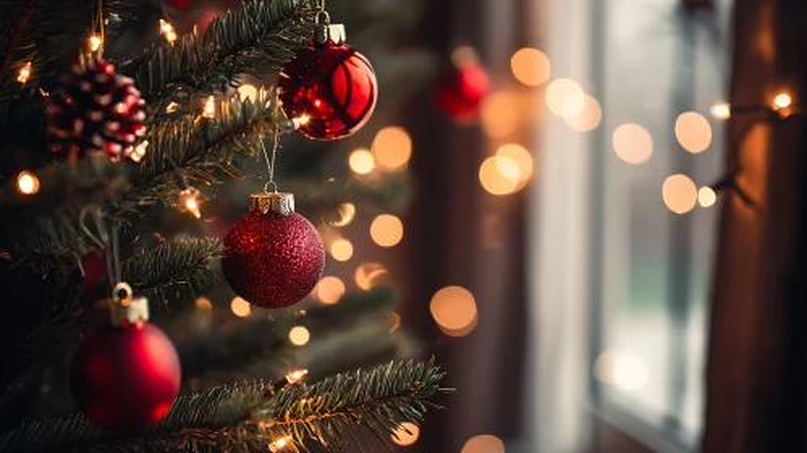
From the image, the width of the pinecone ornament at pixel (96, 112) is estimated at 2in.
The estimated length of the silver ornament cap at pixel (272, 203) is 1in.
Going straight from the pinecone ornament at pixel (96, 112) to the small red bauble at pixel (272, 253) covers 5in.
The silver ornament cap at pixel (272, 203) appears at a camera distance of 31in.
